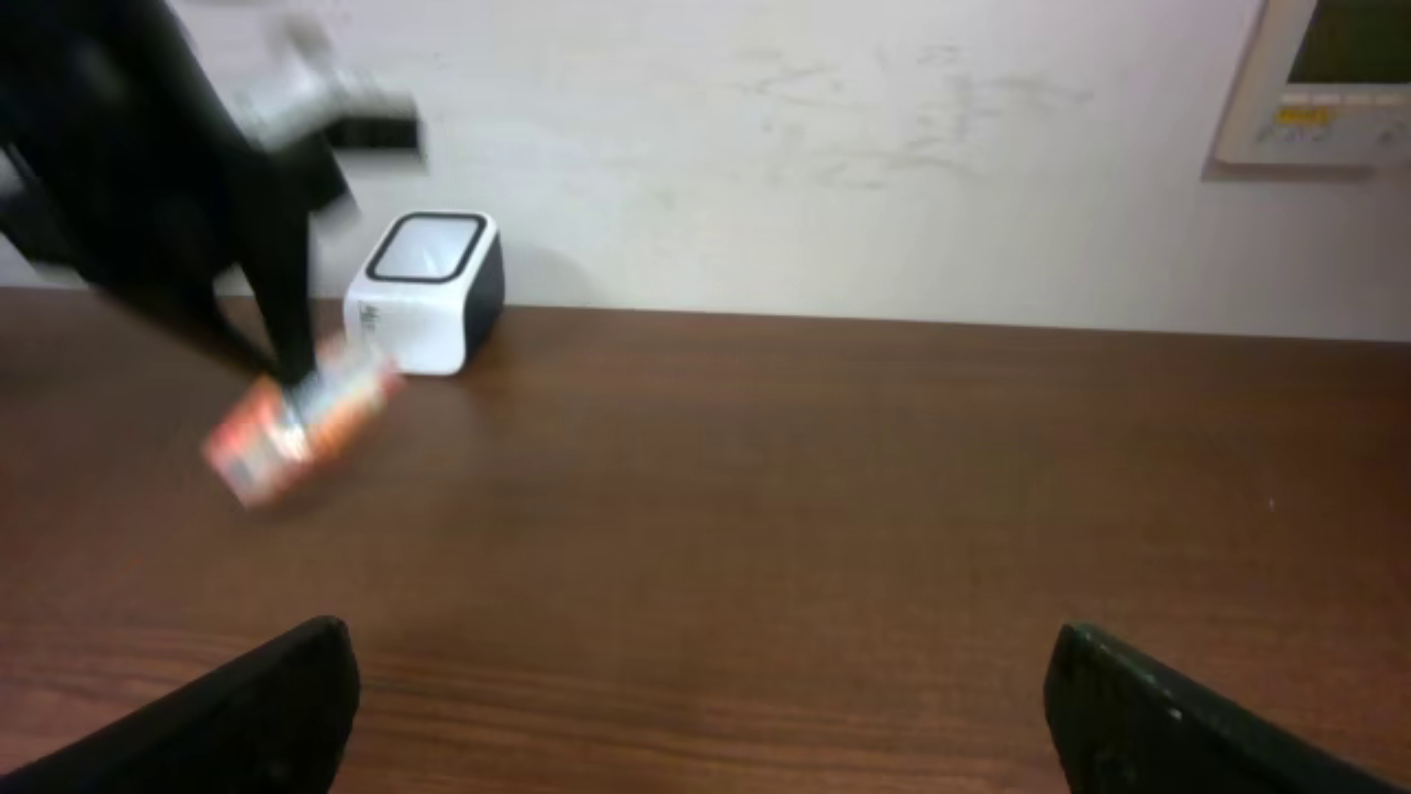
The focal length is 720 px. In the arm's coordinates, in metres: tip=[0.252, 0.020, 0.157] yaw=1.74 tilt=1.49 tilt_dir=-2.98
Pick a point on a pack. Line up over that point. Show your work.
Pack: at (298, 426)
Spot straight below the gripper: below the picture
Error right in the picture ≈ -0.163 m
Error up in the picture ≈ 0.179 m
Picture right, in the arm's axes = (cos(yaw), sin(yaw)) = (cos(1.74), sin(1.74)) = (-0.168, 0.986)
Picture up, in the arm's axes = (-sin(yaw), cos(yaw)) = (-0.986, -0.168)
Move = error right × picture right + error up × picture up = -0.163 × (-0.168, 0.986) + 0.179 × (-0.986, -0.168) = (-0.149, -0.191) m
New position = tip + move = (0.252, 0.020) + (-0.149, -0.191) = (0.103, -0.171) m
Length of the move = √((-0.149)² + (-0.191)²) = 0.242 m
Lined up before moving (within 0.02 m)? 0.242 ≥ 0.02, so no
